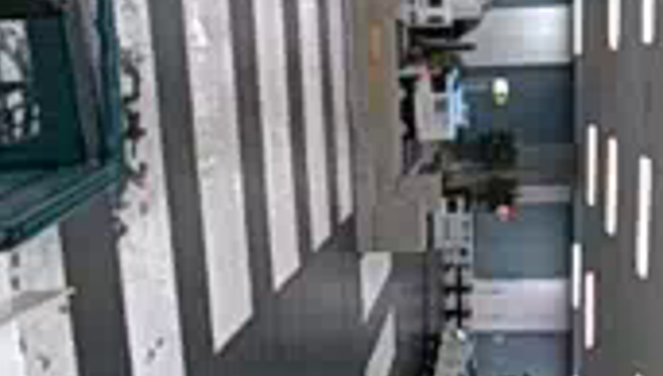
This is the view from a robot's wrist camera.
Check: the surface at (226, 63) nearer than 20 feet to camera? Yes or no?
Yes
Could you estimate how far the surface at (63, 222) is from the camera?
Approx. 7.3 feet
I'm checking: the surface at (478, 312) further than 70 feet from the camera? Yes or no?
No
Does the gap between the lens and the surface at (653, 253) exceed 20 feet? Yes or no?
Yes
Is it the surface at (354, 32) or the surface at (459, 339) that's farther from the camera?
The surface at (459, 339)
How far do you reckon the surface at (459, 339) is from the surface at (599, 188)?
Approx. 9.0 feet
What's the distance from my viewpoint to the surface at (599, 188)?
Approx. 33.3 feet
